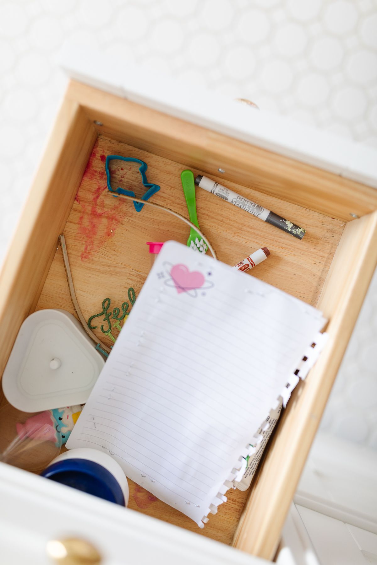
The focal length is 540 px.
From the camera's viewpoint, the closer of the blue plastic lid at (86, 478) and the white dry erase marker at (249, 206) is the blue plastic lid.
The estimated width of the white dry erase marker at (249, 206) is 1 cm.
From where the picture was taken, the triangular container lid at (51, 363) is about 52 cm away.
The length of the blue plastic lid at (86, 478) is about 7 cm.
